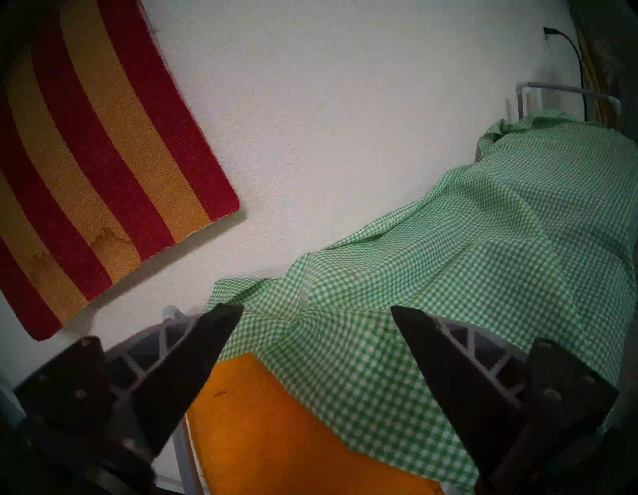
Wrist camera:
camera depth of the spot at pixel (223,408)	17.9 cm.
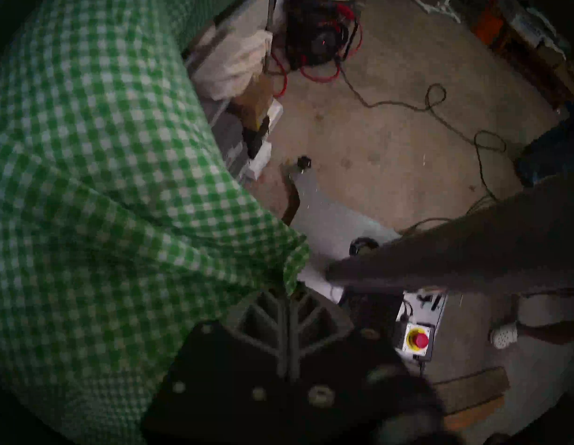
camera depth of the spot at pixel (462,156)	107.7 cm.
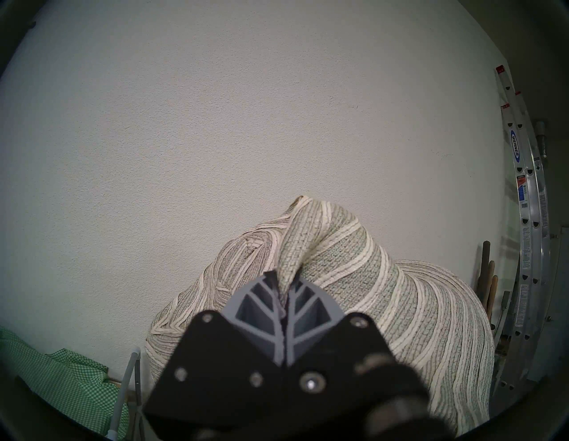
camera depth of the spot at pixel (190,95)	48.2 cm.
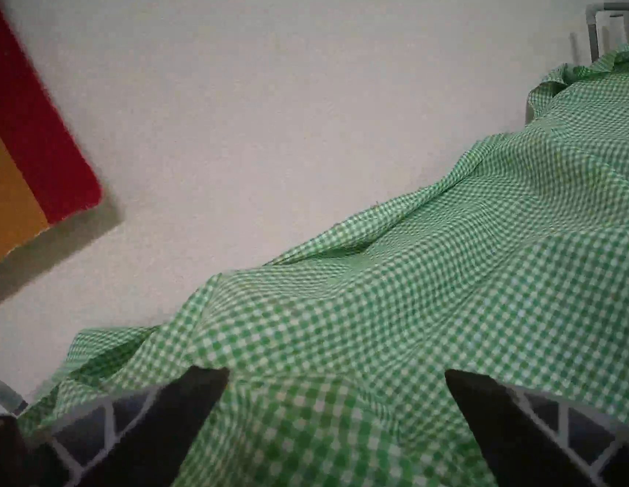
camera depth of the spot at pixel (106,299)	29.1 cm.
